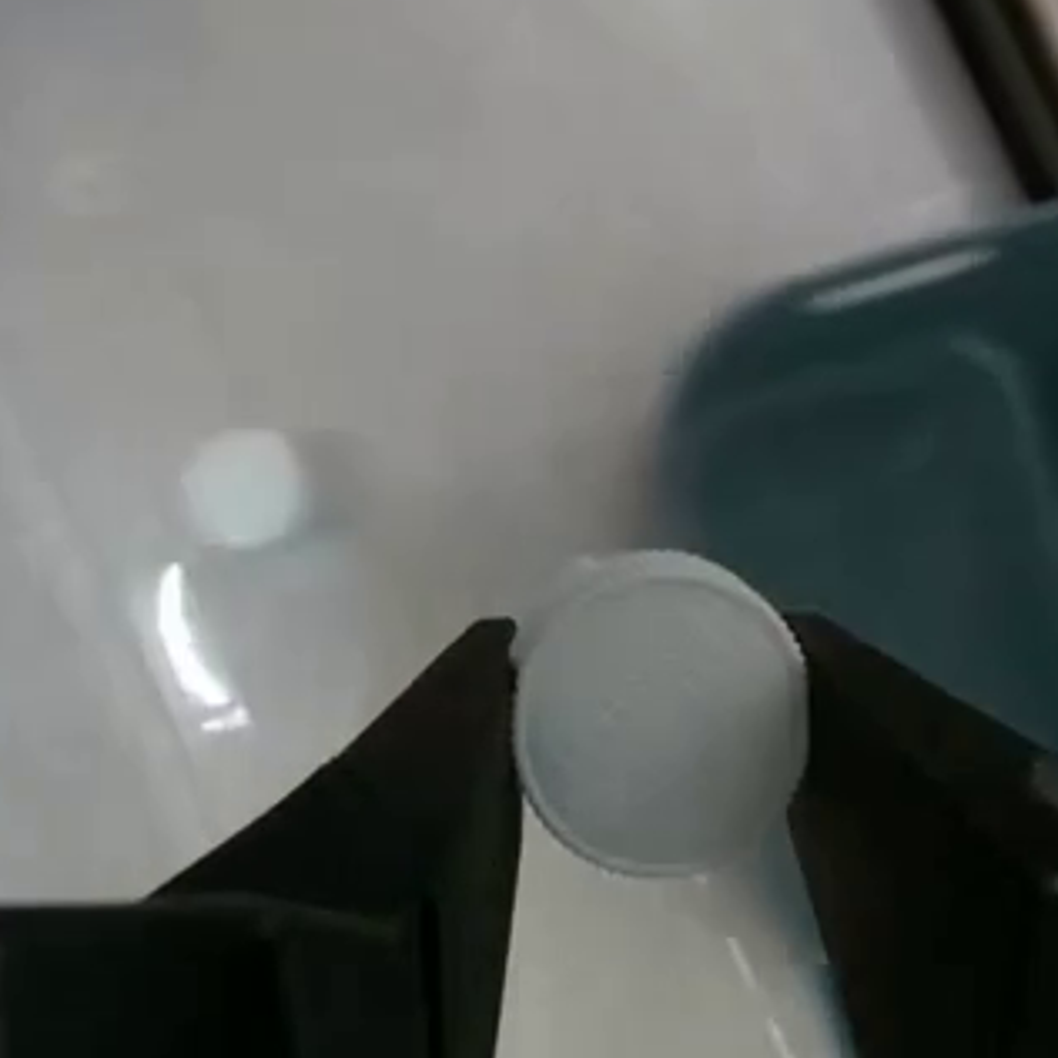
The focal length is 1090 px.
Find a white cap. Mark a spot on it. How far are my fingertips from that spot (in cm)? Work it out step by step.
Where the fingertips would meet: at (672, 675), depth ≈ 10.9 cm
White cap: at (657, 708), depth ≈ 9.3 cm
Forward = object depth - fingertip depth = 9.3 - 10.9 = -1.6 cm
Right of the fingertips ≈ -0.3 cm
Down from the fingertips ≈ 0.0 cm
Straight-line distance = √(forward² + right² + down²) = √((-1.6)² + (-0.3)² + 0.0²) = 1.6 cm
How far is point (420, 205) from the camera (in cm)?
31.0
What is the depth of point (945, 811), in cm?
7.3
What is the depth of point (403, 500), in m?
0.303
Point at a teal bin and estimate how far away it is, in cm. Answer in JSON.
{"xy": [979, 450], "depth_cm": 32.3}
